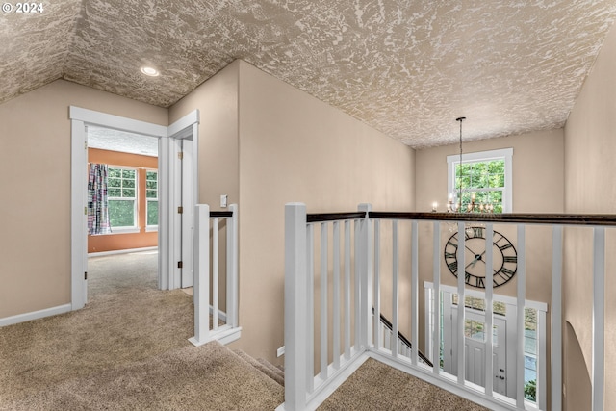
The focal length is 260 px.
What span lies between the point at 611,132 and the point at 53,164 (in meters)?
4.75

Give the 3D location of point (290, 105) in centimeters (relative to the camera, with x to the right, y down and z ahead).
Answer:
(-19, -106, 278)

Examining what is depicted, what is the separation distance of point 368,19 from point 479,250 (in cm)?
471

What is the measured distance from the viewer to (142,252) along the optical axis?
6.30m

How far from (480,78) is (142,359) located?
3.76m

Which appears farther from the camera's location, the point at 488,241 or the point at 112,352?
the point at 112,352

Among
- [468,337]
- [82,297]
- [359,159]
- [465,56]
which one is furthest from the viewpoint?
[468,337]

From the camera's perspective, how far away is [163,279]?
323 cm

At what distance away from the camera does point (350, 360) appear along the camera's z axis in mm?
1744

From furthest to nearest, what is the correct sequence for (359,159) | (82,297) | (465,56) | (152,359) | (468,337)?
1. (468,337)
2. (359,159)
3. (82,297)
4. (465,56)
5. (152,359)

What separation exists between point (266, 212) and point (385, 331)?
2.51 meters

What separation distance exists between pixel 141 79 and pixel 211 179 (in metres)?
1.22

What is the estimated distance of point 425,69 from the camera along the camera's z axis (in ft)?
8.19

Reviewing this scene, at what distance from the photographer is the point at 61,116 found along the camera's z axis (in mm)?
2588

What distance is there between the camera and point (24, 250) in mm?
2393

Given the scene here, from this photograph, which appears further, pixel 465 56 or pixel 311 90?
pixel 311 90

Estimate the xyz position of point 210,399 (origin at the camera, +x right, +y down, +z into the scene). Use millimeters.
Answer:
(-519, 1033, 1398)

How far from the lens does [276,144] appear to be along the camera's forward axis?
2600mm

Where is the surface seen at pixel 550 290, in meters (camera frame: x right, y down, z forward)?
(3.98, 1.39, 4.32)

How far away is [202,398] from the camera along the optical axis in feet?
4.61

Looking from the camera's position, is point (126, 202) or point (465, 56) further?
point (126, 202)

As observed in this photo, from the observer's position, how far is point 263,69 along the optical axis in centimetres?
247

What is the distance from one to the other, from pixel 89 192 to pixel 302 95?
561 cm
